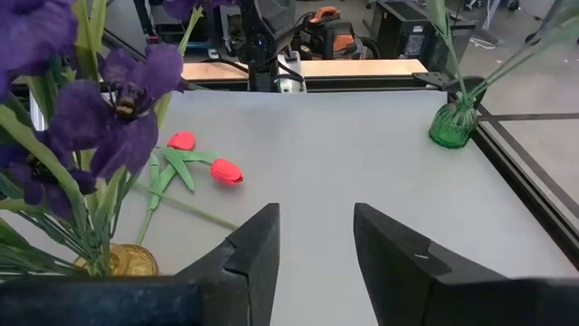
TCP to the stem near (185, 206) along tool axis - 24.9 cm
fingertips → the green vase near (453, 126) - 44.7 cm
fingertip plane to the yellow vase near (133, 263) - 10.6 cm
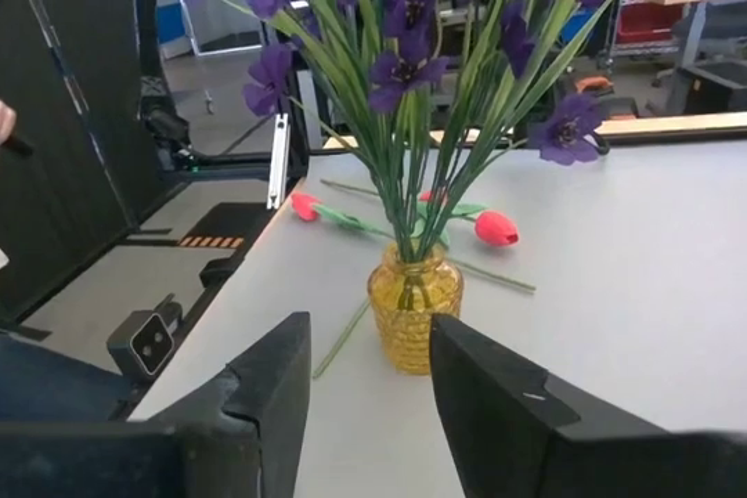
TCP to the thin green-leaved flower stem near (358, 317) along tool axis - 27.9 cm
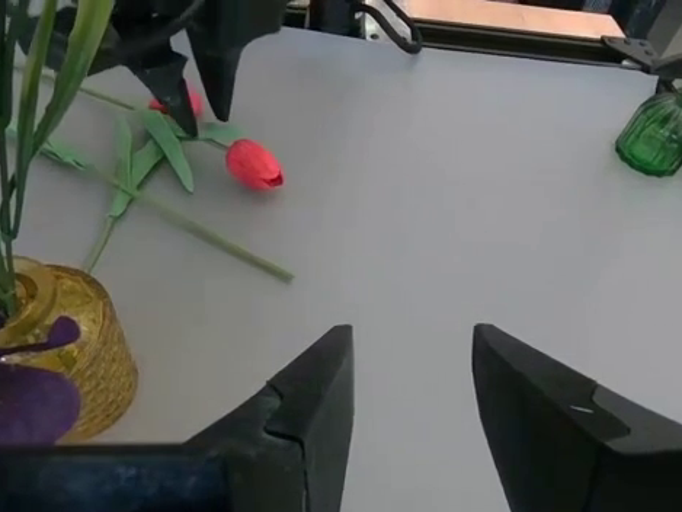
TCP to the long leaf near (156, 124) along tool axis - 30.1 cm
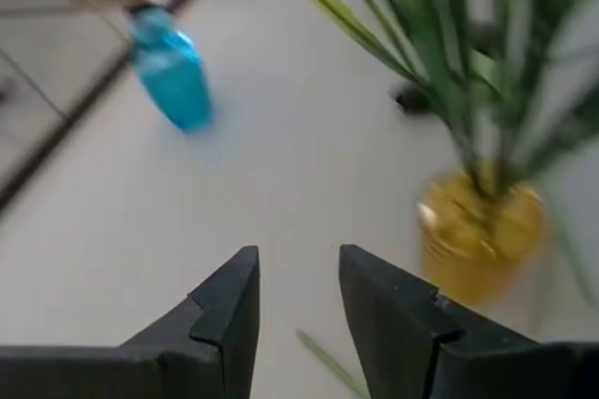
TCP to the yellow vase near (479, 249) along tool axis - 11.5 cm
